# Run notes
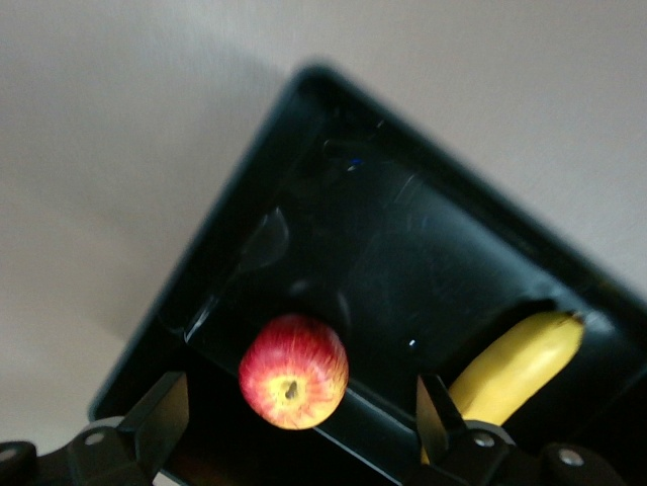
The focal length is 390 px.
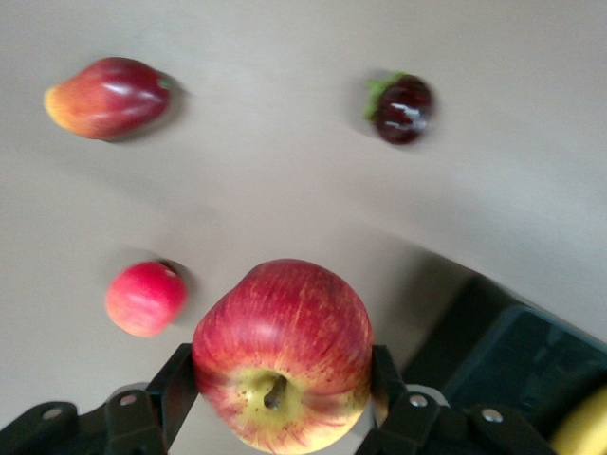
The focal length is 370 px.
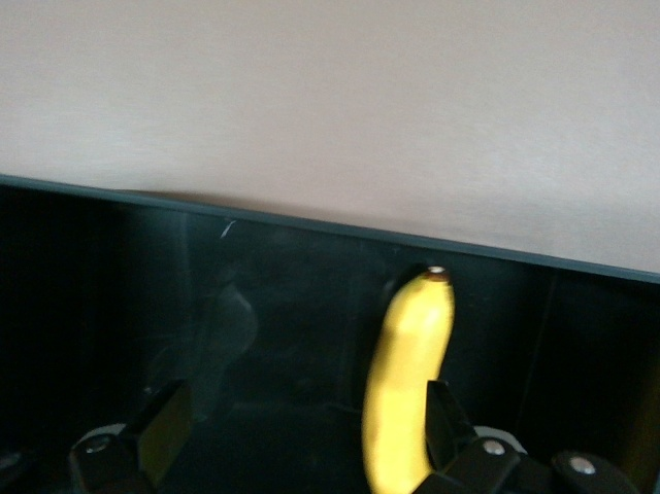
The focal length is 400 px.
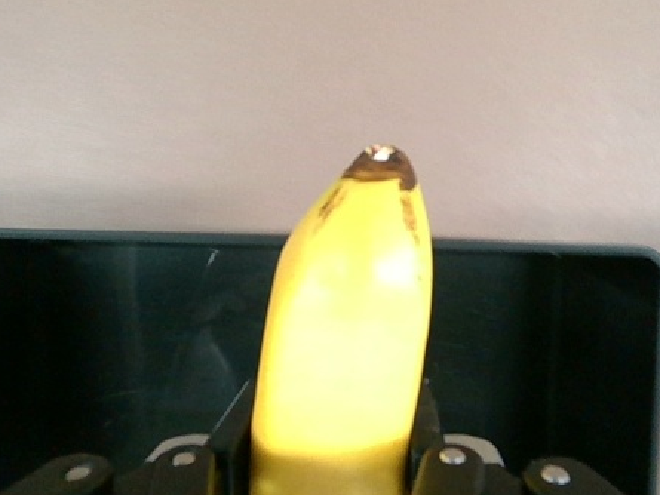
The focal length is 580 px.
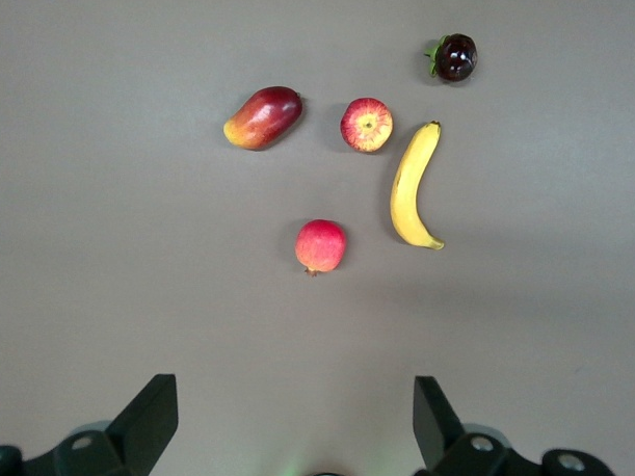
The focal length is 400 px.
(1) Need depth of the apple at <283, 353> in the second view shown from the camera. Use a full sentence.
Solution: Looking through the camera, the apple at <283, 353> in the second view shown is about 11.9 cm away.
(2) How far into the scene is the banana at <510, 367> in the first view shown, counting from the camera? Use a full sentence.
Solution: The banana at <510, 367> in the first view shown lies at roughly 26.2 cm from the camera.
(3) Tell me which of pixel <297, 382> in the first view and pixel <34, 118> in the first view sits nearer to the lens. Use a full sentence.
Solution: Depth-wise, of pixel <297, 382> in the first view and pixel <34, 118> in the first view, the nearer is pixel <297, 382> in the first view.
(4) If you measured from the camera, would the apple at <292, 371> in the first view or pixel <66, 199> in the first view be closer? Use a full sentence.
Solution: Of the two, the apple at <292, 371> in the first view and pixel <66, 199> in the first view, the one nearest the camera is the apple at <292, 371> in the first view.
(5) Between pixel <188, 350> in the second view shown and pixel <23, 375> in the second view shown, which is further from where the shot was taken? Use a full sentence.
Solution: As for pixel <23, 375> in the second view shown and pixel <188, 350> in the second view shown, the farther away is pixel <23, 375> in the second view shown.
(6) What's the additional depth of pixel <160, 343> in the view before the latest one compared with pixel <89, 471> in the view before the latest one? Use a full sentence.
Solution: The depth of pixel <160, 343> in the view before the latest one exceeds that of pixel <89, 471> in the view before the latest one by 22.6 cm.
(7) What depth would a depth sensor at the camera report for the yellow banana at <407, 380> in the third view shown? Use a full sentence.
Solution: The estimated depth of the yellow banana at <407, 380> in the third view shown from the camera is 22.8 cm.
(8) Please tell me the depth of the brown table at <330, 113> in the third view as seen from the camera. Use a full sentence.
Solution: From where the picture was taken, the brown table at <330, 113> in the third view is about 24.2 cm away.
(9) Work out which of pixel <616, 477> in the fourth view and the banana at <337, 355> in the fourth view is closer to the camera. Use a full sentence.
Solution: Comparing how far pixel <616, 477> in the fourth view and the banana at <337, 355> in the fourth view are from the camera, the nearer is the banana at <337, 355> in the fourth view.
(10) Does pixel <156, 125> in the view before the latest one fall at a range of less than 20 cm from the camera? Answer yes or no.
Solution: no
